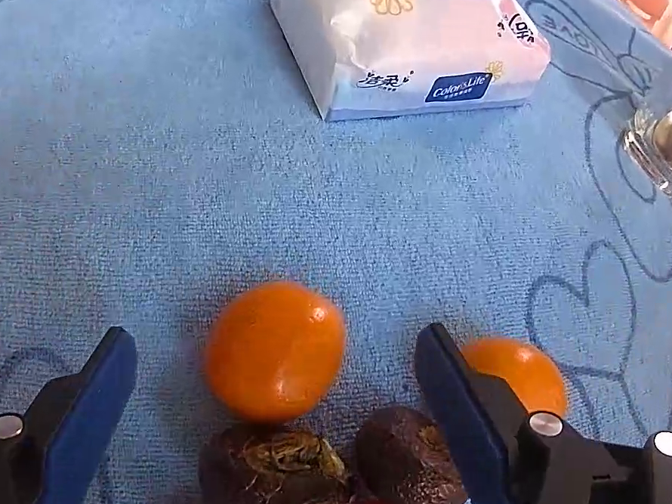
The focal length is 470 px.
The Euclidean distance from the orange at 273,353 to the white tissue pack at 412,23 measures 14.1 cm.
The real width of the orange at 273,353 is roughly 3.6 cm.
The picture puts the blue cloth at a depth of 17.5 cm.
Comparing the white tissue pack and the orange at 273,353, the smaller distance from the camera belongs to the orange.
